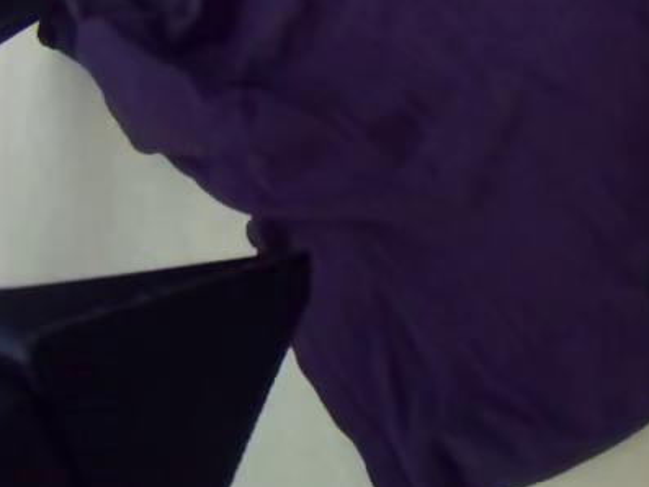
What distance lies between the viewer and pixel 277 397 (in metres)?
0.27

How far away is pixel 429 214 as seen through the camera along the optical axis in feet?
0.65

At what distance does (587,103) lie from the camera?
0.498 ft

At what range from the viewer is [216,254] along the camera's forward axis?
0.29 meters

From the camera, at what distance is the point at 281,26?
24.7cm

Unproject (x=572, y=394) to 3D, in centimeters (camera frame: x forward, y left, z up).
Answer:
(16.6, -7.7, -5.2)

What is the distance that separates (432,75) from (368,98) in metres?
0.03

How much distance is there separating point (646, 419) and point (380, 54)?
16.6 centimetres

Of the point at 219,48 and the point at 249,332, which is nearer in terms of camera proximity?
the point at 249,332

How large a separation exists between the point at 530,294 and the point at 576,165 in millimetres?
45

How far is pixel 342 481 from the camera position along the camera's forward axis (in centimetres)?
25.3

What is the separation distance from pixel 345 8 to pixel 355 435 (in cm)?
17.8

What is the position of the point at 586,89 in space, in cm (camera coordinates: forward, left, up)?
(15.2, -7.8, 4.6)

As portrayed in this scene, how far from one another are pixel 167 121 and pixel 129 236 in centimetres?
12.9

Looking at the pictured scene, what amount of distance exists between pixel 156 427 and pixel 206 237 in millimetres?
234

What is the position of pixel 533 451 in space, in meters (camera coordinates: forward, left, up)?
(0.177, -0.066, -0.075)

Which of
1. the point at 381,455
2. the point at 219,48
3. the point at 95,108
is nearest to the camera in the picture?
the point at 381,455

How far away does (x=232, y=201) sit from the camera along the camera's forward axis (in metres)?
0.25

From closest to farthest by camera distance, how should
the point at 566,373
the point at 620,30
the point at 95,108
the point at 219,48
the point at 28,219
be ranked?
the point at 620,30
the point at 566,373
the point at 219,48
the point at 95,108
the point at 28,219

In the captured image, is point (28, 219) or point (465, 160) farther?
point (28, 219)

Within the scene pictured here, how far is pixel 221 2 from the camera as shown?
0.28m

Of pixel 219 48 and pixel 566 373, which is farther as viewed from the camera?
pixel 219 48

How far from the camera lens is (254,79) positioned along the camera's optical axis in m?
0.25
